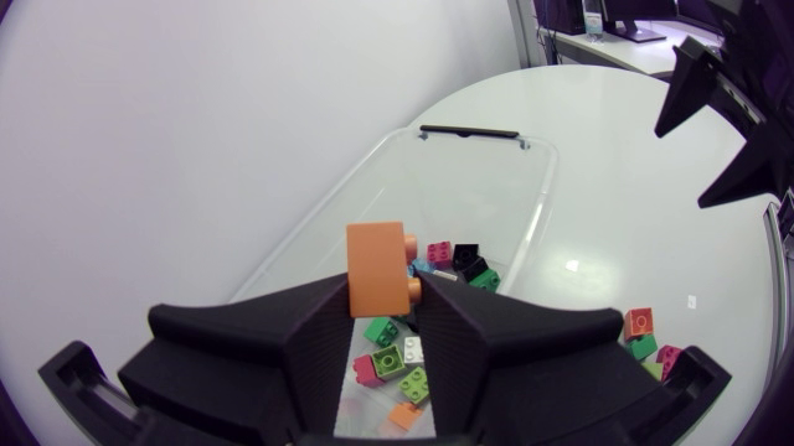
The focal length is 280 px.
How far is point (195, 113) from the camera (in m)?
0.35
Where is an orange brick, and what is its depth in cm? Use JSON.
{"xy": [376, 239], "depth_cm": 9.0}
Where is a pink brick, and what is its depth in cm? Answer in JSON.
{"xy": [367, 378], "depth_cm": 25.5}
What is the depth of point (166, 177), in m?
0.34
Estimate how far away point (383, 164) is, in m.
0.30
